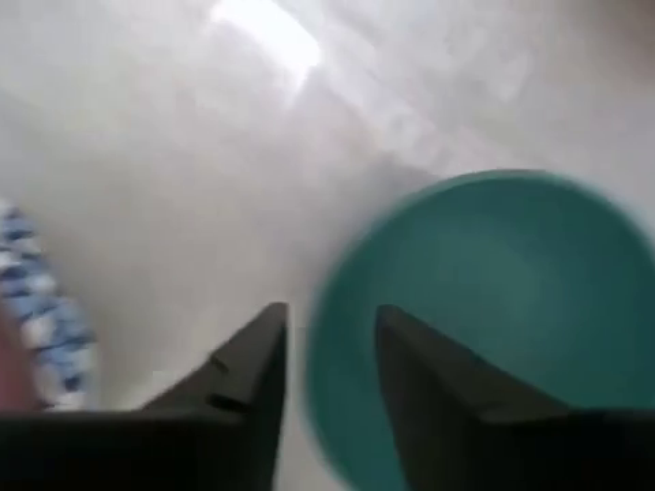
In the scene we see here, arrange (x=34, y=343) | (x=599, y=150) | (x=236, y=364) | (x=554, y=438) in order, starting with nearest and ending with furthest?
1. (x=554, y=438)
2. (x=236, y=364)
3. (x=34, y=343)
4. (x=599, y=150)

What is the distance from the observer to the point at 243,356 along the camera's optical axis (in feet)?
0.241

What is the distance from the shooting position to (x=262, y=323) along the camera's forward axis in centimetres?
9.0

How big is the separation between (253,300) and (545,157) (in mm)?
162

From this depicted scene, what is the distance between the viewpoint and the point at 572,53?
0.701 feet

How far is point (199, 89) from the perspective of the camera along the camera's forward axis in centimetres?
21.5

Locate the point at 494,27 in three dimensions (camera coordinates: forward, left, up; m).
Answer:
(0.207, -0.076, 0.100)

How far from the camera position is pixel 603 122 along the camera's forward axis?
0.221m

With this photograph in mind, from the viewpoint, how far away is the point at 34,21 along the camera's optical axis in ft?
0.650

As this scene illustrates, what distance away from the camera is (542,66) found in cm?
21.3

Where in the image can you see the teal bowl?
[502, 321]

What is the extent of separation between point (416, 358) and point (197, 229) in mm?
174

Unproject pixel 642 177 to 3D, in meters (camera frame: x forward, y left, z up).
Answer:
(0.227, -0.154, 0.033)

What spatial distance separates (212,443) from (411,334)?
52 millimetres

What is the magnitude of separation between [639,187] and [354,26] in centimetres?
16.0

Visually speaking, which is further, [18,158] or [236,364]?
[18,158]

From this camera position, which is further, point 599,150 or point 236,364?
point 599,150

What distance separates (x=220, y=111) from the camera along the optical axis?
8.61 inches
